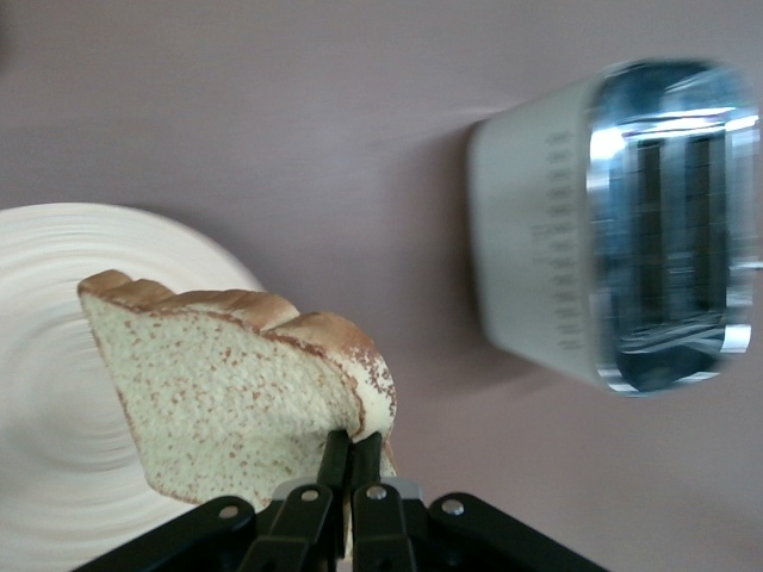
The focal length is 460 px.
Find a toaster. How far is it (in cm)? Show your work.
Location: (619, 225)
Edges: (611, 66), (619, 393)
Apparent size = sqrt((619 - 611)**2 + (393 - 66)**2) = 327 px
Real size ~ 23.4 cm
Depth = focal length * real size / apparent size = 460 * 23.4 / 327 = 32.9 cm
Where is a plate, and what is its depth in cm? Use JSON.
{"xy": [59, 395], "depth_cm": 37.2}
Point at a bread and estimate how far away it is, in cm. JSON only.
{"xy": [233, 395], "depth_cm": 15.9}
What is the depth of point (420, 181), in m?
0.455
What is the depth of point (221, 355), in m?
0.156
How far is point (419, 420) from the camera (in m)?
0.488
